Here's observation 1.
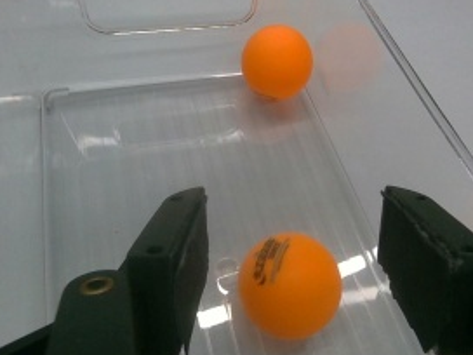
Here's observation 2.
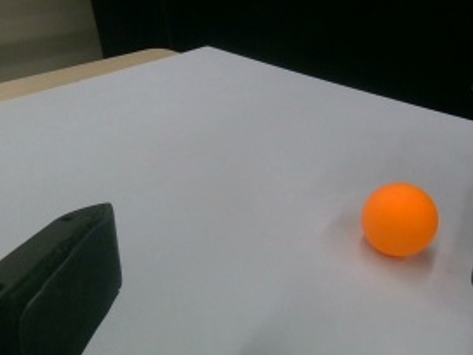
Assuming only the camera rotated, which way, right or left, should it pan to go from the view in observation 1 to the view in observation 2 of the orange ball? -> Left
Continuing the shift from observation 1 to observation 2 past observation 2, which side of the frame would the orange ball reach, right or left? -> Right
